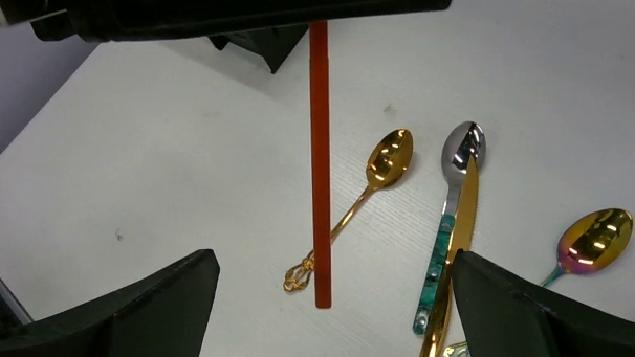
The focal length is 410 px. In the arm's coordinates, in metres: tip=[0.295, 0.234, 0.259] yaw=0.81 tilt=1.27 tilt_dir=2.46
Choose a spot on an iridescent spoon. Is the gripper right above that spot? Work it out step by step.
Iridescent spoon: at (597, 239)
Where the gripper would land: (403, 330)
Offset right in the image ~ 0.169 m
Offset up in the image ~ 0.065 m
Image right, in the arm's axes = (cos(yaw), sin(yaw)) = (cos(0.81), sin(0.81)) = (0.689, 0.724)
Image up, in the arm's axes = (-sin(yaw), cos(yaw)) = (-0.724, 0.689)
Move = offset right * image right + offset up * image up = 0.169 * (0.689, 0.724) + 0.065 * (-0.724, 0.689) = (0.069, 0.167) m
New position = tip + move = (0.295, 0.234) + (0.069, 0.167) = (0.364, 0.401) m
Length of the move = sqrt(0.069**2 + 0.167**2) = 0.181 m
Lined up (within 0.02 m)? 0.181 >= 0.02, so no
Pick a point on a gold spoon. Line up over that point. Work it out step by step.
Gold spoon: at (390, 160)
Where the gripper would land: (403, 330)
Offset right in the image ~ 0.000 m
Offset up in the image ~ 0.161 m
Image right, in the arm's axes = (cos(yaw), sin(yaw)) = (cos(0.81), sin(0.81)) = (0.689, 0.724)
Image up, in the arm's axes = (-sin(yaw), cos(yaw)) = (-0.724, 0.689)
Move = offset right * image right + offset up * image up = 0.000 * (0.689, 0.724) + 0.161 * (-0.724, 0.689) = (-0.117, 0.111) m
New position = tip + move = (0.295, 0.234) + (-0.117, 0.111) = (0.178, 0.345) m
Length of the move = sqrt((-0.117)**2 + 0.111**2) = 0.161 m
Already lined up (within 0.02 m)? 0.161 >= 0.02, so no
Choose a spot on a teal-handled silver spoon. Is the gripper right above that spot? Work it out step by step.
Teal-handled silver spoon: at (466, 140)
Where the gripper would land: (403, 330)
Offset right in the image ~ 0.076 m
Offset up in the image ~ 0.173 m
Image right, in the arm's axes = (cos(yaw), sin(yaw)) = (cos(0.81), sin(0.81)) = (0.689, 0.724)
Image up, in the arm's axes = (-sin(yaw), cos(yaw)) = (-0.724, 0.689)
Move = offset right * image right + offset up * image up = 0.076 * (0.689, 0.724) + 0.173 * (-0.724, 0.689) = (-0.073, 0.174) m
New position = tip + move = (0.295, 0.234) + (-0.073, 0.174) = (0.222, 0.408) m
Length of the move = sqrt((-0.073)**2 + 0.174**2) = 0.189 m
Lined up (within 0.02 m)? 0.189 >= 0.02, so no
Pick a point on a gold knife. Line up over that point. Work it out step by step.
Gold knife: at (464, 219)
Where the gripper would land: (403, 330)
Offset right in the image ~ 0.065 m
Offset up in the image ~ 0.100 m
Image right, in the arm's axes = (cos(yaw), sin(yaw)) = (cos(0.81), sin(0.81)) = (0.689, 0.724)
Image up, in the arm's axes = (-sin(yaw), cos(yaw)) = (-0.724, 0.689)
Move = offset right * image right + offset up * image up = 0.065 * (0.689, 0.724) + 0.100 * (-0.724, 0.689) = (-0.028, 0.116) m
New position = tip + move = (0.295, 0.234) + (-0.028, 0.116) = (0.267, 0.350) m
Length of the move = sqrt((-0.028)**2 + 0.116**2) = 0.119 m
Already lined up (within 0.02 m)? 0.119 >= 0.02, so no
